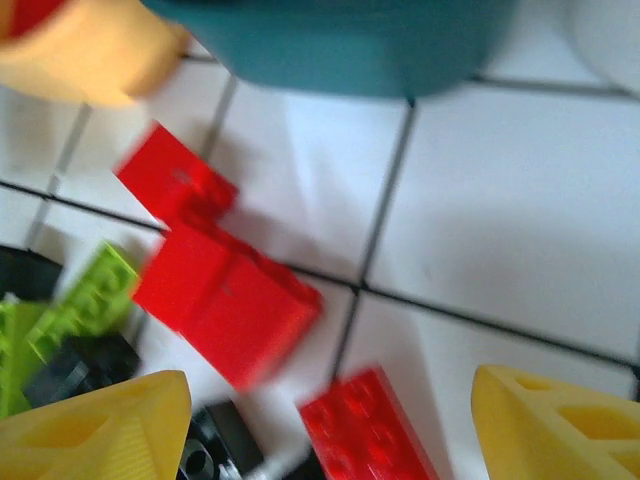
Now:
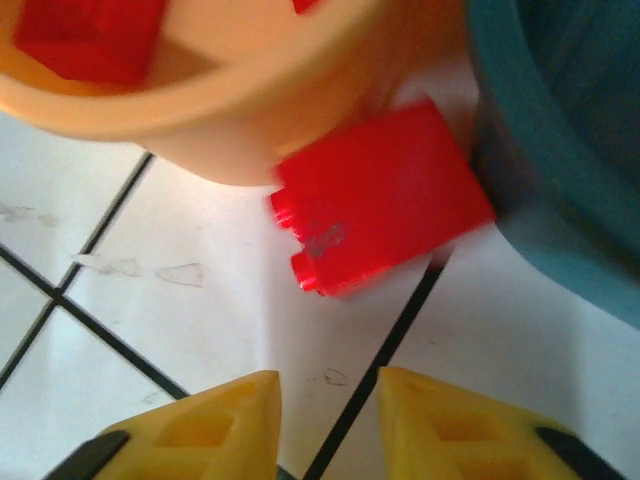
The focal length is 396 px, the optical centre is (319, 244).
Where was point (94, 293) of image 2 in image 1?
[66, 188]
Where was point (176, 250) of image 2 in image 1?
[103, 151]
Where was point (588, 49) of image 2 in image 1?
out of view
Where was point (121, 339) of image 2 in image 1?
[82, 203]
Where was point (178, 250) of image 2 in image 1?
[104, 151]
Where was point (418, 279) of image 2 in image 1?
[214, 118]
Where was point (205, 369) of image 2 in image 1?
[124, 199]
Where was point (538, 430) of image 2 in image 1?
on the gripper
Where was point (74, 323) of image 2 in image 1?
[58, 206]
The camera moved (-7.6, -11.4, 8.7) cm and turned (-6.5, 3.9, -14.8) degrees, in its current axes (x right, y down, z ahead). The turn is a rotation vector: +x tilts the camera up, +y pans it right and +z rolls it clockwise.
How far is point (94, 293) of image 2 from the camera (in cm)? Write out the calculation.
Match in image 1: (66, 188)
Lens distortion: small
Corrected for the turn = (66, 188) rotated by (6.5, -3.9, 14.8) degrees = (48, 66)
Parallax in y = 66 - 293 = -227 px
Pixels from centre = 66 - 244 = -178 px
Depth = (focal length * move down - pixels from centre * move ahead) / parallax = (396 * (-11.4) - (-178) * 8.7) / (-227) = (-4514.4 - (-1548.6)) / (-227) = -2965.8 / (-227) = 13.1 cm
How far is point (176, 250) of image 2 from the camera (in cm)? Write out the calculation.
Match in image 1: (103, 151)
Lens distortion: small
Corrected for the turn = (103, 151) rotated by (6.5, -3.9, 14.8) degrees = (97, 37)
Parallax in y = 37 - 250 = -213 px
Pixels from centre = 37 - 244 = -207 px
Depth = (focal length * move down - pixels from centre * move ahead) / parallax = (396 * (-11.4) - (-207) * 8.7) / (-213) = (-4514.4 - (-1800.9)) / (-213) = -2713.5 / (-213) = 12.7 cm
